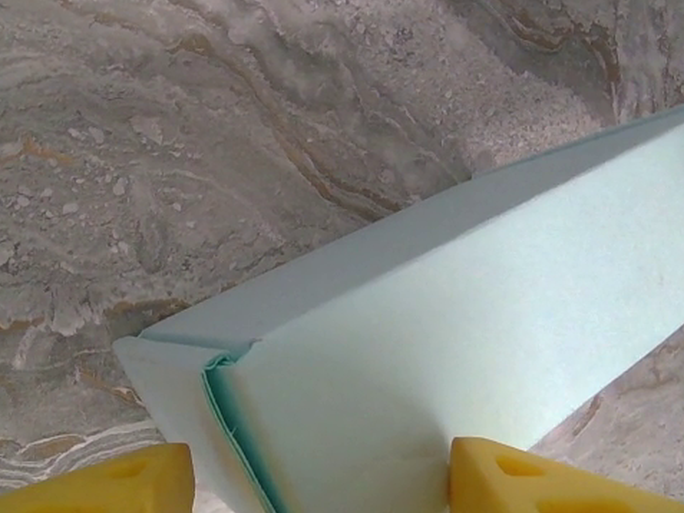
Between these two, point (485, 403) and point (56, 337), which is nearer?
point (485, 403)

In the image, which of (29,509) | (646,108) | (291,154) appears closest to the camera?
(29,509)

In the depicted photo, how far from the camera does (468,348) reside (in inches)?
3.87

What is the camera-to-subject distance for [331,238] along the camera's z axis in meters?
0.204

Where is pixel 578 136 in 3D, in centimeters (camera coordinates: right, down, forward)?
(11.1, -5.6, 27.1)

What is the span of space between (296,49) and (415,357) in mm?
145

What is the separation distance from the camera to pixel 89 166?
16.5 centimetres

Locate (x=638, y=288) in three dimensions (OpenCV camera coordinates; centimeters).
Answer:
(6.2, 0.7, 12.0)

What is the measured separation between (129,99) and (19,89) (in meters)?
0.031

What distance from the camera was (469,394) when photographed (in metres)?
0.098

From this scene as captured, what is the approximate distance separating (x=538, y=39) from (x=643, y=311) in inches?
7.22

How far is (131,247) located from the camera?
16.9 cm

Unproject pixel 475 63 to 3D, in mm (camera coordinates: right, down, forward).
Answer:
(56, -82, 243)

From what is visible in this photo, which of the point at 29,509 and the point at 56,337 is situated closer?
the point at 29,509

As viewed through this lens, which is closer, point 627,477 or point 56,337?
point 56,337

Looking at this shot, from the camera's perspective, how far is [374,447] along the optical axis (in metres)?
0.088

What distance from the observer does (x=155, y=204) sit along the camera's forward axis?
0.174 metres

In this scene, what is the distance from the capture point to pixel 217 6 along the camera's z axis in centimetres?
18.9

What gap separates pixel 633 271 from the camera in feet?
0.392

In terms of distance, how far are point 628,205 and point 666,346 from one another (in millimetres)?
205

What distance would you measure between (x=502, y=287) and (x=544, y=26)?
0.208 m

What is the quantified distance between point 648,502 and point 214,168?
15.1 centimetres

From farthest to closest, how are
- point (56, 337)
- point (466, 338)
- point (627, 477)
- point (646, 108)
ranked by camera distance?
point (646, 108)
point (627, 477)
point (56, 337)
point (466, 338)
